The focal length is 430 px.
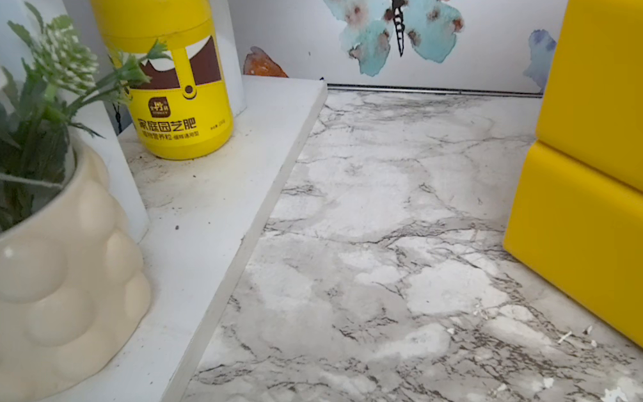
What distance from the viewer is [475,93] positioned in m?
0.437

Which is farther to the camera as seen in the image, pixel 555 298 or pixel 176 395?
pixel 555 298

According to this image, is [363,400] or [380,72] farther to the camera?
[380,72]

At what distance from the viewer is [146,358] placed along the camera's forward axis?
0.211m

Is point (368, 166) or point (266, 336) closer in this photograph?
point (266, 336)

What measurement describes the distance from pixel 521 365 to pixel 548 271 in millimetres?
57

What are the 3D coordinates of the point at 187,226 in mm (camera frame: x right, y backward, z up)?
(-85, -284, -17)

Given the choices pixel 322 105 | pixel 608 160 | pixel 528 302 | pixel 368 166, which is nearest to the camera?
pixel 608 160

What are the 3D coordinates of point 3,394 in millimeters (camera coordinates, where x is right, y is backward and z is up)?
(-135, -189, -78)

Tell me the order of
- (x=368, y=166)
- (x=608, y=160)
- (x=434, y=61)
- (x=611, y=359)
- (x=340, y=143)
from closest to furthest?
(x=608, y=160), (x=611, y=359), (x=368, y=166), (x=340, y=143), (x=434, y=61)

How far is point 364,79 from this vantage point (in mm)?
499

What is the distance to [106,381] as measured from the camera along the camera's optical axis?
0.203m

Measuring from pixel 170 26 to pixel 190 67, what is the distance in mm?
28

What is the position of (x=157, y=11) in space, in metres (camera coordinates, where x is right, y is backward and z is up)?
(-0.099, -0.281, 0.108)

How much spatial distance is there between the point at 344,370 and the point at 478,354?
2.76 inches

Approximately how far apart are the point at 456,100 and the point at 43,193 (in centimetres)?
35.7

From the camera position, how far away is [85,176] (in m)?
0.190

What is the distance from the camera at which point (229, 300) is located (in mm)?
252

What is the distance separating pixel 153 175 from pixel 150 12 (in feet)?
0.351

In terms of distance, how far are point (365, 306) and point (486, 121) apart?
0.763ft

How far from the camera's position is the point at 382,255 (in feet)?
0.892

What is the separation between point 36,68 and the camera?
198 millimetres

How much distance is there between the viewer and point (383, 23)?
46.1 cm
